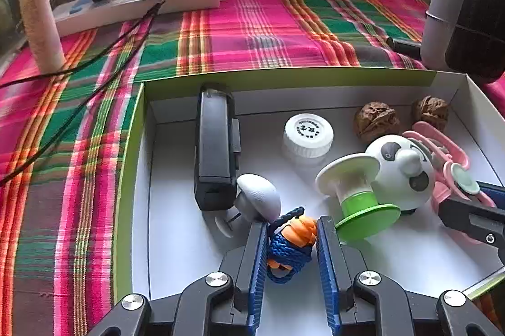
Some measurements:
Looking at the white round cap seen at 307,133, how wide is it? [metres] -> 0.026 metres
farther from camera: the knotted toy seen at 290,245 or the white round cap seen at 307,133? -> the white round cap
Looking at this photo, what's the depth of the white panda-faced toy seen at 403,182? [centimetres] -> 13.7 centimetres
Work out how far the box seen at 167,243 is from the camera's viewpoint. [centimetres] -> 11.8 centimetres
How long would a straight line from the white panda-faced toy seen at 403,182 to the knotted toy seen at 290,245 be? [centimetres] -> 6.9 centimetres
